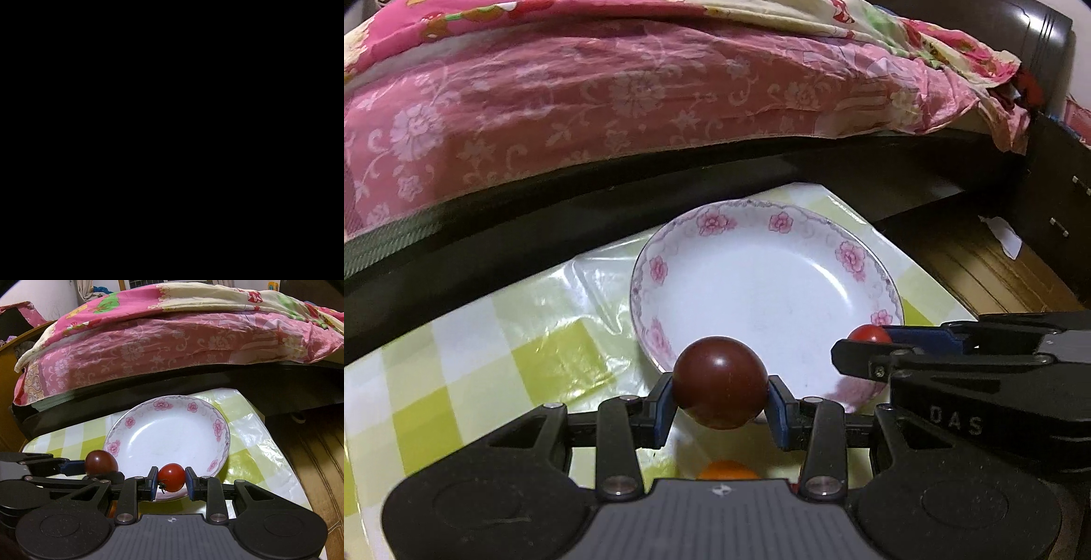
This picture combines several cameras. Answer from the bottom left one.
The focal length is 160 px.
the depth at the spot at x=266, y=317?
About 0.237 m.
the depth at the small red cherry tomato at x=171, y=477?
About 0.132 m.
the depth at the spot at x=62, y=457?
About 0.266 m.
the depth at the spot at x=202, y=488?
About 0.098 m.
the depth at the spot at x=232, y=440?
About 0.231 m.
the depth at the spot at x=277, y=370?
About 0.290 m.
